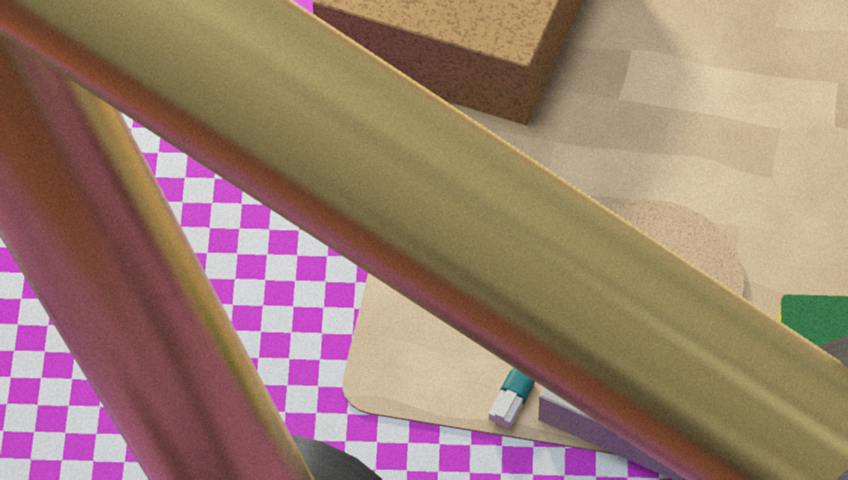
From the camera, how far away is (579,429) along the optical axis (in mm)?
1439

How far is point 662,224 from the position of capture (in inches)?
59.45

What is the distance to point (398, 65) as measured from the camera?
5.076 ft

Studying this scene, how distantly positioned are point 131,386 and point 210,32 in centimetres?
24.4

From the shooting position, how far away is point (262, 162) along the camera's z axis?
909 millimetres

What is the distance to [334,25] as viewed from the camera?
1.539 meters

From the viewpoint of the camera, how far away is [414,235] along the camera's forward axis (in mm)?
911

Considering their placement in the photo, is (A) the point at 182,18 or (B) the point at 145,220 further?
(B) the point at 145,220

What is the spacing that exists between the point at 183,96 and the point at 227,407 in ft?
0.853

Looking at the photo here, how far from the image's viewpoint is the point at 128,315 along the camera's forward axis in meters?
1.075

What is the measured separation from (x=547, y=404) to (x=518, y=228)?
531 mm

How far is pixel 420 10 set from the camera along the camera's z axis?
1.526 metres

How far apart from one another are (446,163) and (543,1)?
0.628 metres

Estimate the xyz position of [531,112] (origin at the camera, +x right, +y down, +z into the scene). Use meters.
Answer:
(0.056, -0.067, 1.549)

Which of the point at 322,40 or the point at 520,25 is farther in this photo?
the point at 520,25

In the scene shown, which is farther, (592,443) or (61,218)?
(592,443)

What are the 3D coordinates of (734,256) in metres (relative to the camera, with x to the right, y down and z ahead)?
(0.157, 0.008, 1.499)
